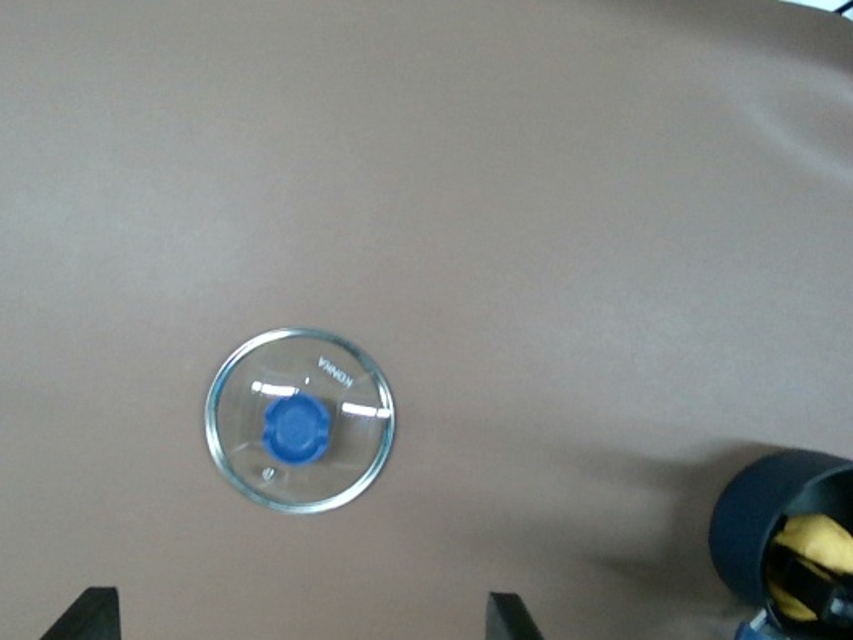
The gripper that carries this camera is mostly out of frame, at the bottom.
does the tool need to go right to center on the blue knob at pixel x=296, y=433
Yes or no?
No.
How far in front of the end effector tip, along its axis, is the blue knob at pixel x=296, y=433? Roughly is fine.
Around 0.37 meters.
